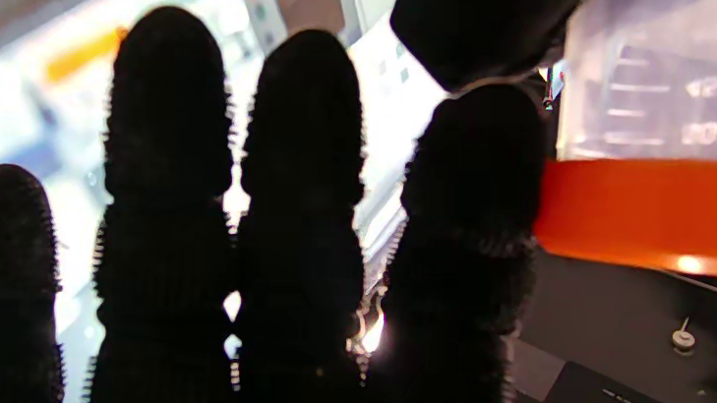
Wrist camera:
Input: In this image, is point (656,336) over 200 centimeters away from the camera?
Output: yes
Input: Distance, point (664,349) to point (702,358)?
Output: 17 centimeters
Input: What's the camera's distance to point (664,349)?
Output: 301 centimeters
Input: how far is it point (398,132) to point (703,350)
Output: 253 centimeters
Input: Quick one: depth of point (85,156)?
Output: 59 centimeters
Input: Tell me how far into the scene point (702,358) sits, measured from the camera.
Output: 299 centimeters
